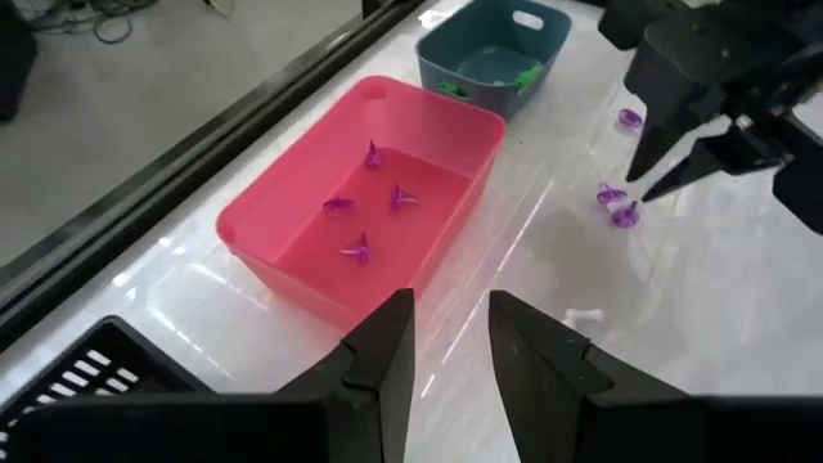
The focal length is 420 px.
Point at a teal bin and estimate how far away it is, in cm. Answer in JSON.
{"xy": [486, 53], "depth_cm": 45.8}
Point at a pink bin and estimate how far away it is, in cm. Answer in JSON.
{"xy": [435, 135], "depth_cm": 34.6}
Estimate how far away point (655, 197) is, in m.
0.291
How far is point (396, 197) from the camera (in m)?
0.341
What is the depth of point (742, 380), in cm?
26.0
